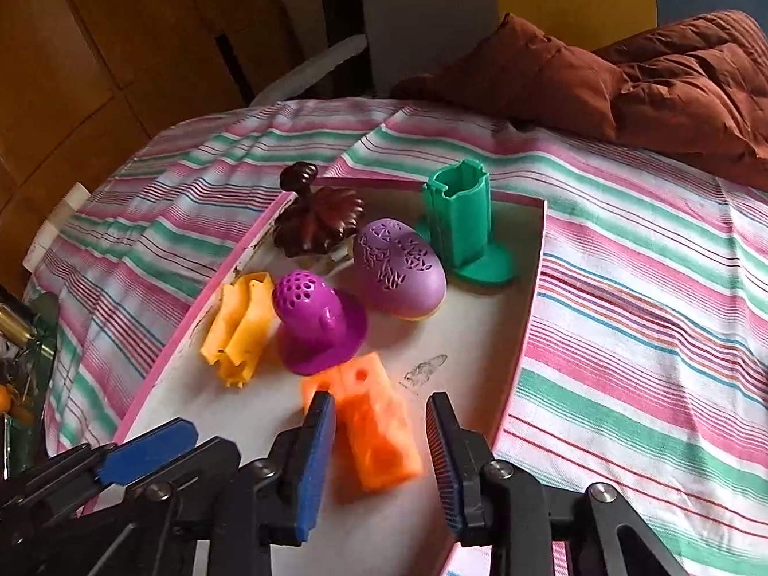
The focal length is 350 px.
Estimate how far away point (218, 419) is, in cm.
18.6
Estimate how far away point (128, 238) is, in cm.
37.6
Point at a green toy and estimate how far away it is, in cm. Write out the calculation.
Position in the image: (455, 224)
Endpoints: (442, 168), (476, 282)
Apparent span = √((476 - 442)² + (282 - 168)²) = 119 px
Physical span ≈ 6.6 cm
Depth = focal length · physical span / apparent span = 350 · 6.6 / 119 = 19.4 cm
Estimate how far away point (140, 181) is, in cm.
50.4
